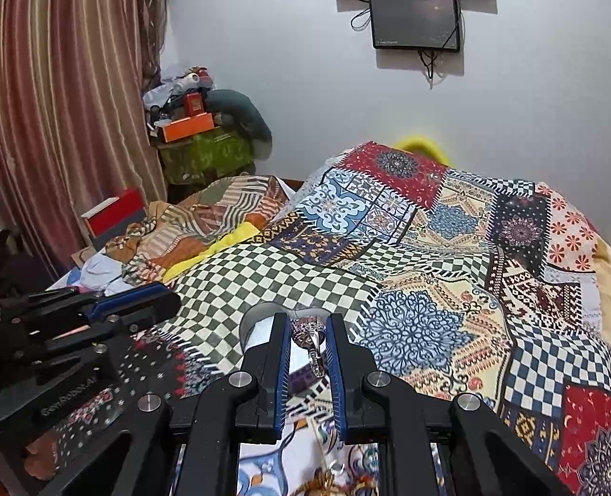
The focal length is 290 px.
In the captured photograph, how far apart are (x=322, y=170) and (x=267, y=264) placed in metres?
0.382

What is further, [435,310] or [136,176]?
[136,176]

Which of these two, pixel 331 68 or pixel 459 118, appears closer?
pixel 459 118

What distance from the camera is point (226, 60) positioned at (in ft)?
5.043

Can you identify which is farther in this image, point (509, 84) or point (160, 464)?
point (509, 84)

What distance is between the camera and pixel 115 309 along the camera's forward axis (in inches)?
5.57

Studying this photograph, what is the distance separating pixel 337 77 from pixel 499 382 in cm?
147.1

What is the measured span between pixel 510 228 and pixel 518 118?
0.823 m

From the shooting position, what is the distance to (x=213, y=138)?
1497 millimetres

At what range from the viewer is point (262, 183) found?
1.101 meters

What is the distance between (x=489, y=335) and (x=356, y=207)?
382 mm

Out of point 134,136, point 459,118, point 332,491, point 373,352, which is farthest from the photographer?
point 134,136

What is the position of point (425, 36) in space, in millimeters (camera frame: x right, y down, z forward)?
(501, -886, 914)

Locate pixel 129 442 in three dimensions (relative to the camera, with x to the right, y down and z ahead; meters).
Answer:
(-0.044, 0.049, 0.052)

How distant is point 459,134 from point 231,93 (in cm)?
121.0

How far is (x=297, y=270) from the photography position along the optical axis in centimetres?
37.8

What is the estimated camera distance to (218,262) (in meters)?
0.398

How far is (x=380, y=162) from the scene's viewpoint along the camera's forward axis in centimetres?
69.1

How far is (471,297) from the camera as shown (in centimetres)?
31.2

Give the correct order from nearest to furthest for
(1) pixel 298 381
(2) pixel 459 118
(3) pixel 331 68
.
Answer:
(1) pixel 298 381 → (2) pixel 459 118 → (3) pixel 331 68

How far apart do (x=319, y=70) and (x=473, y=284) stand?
1389 mm

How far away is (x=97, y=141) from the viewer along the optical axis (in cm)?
136.1

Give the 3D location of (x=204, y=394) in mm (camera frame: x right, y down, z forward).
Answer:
(-28, 40, 70)
